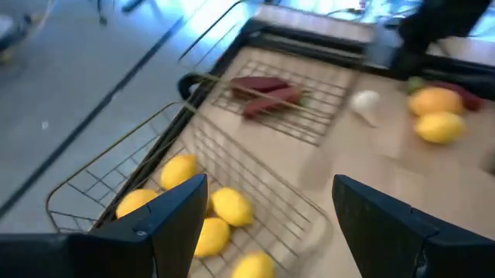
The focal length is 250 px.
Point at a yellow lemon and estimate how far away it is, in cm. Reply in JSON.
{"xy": [179, 170], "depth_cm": 41.0}
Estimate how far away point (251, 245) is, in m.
0.377
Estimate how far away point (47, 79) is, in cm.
191.5
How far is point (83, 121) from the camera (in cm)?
164.6
